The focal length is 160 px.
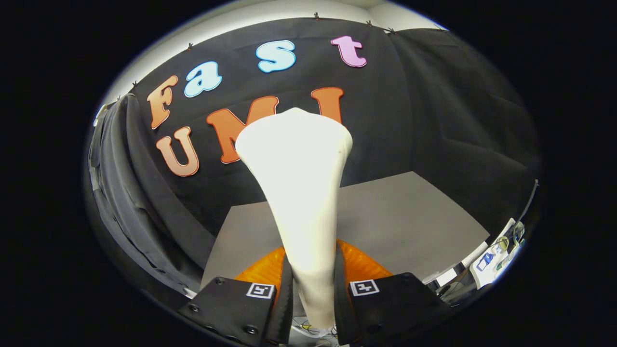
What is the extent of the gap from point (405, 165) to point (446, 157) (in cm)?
37.8

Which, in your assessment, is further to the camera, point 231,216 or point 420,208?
point 231,216

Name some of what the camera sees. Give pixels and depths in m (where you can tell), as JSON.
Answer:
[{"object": "dark garment", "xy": [120, 192]}, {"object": "cream steamer", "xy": [299, 192], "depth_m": 0.096}, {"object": "grey table", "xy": [409, 217], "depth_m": 0.271}]

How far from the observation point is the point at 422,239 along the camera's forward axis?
8.29 inches

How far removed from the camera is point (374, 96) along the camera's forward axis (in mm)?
819

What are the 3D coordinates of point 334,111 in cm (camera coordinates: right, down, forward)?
(12.2, -45.5, 82.5)

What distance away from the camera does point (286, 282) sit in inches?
2.91

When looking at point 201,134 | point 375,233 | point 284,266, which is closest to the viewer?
point 284,266

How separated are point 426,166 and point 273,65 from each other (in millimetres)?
1207

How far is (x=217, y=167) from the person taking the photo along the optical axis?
802 mm

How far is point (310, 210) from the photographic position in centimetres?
9.8

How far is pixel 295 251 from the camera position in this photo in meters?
0.10

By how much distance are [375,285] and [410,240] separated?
22.0 cm

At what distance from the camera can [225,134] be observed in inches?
28.44

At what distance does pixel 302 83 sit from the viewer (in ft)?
2.29

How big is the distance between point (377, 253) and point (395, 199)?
0.17m

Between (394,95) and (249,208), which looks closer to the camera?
(249,208)

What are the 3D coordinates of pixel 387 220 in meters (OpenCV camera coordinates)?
(0.148, 0.094, 0.281)
